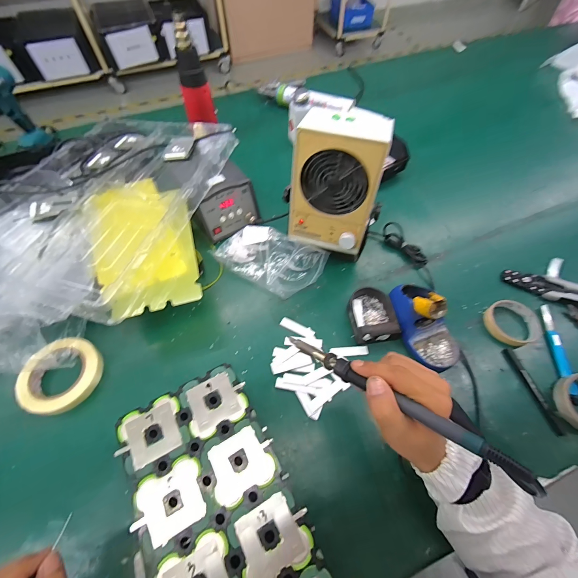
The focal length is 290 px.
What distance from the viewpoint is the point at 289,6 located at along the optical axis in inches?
83.75

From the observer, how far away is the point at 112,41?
1.887m

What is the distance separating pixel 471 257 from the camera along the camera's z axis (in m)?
0.601

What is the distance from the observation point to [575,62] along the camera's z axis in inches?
35.17

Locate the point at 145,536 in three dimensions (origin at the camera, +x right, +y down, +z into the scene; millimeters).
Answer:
(-132, 229, 268)

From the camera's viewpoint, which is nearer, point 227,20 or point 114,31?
point 114,31

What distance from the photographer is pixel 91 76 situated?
1.981 meters

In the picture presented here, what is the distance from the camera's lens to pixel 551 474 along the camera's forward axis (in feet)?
1.337

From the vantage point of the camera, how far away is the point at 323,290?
22.54 inches

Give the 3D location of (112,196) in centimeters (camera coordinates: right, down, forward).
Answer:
(-34.0, -17.8, 55.8)

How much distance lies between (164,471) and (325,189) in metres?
0.439

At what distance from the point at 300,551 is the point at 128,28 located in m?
2.795

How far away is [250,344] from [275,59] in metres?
2.683

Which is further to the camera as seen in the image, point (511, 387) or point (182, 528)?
point (511, 387)

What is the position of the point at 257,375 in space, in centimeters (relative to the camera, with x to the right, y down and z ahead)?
(-5.2, 14.4, 48.3)

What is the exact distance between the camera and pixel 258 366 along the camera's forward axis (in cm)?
49.1

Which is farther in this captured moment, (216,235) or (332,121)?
(216,235)

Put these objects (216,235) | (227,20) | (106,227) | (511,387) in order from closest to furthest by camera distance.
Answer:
(511,387), (106,227), (216,235), (227,20)

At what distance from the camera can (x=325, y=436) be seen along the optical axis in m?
0.438

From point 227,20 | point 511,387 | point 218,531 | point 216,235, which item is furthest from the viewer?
point 227,20

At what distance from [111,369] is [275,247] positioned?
35.6cm

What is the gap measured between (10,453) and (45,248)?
1.028 feet

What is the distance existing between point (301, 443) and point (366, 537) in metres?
0.135
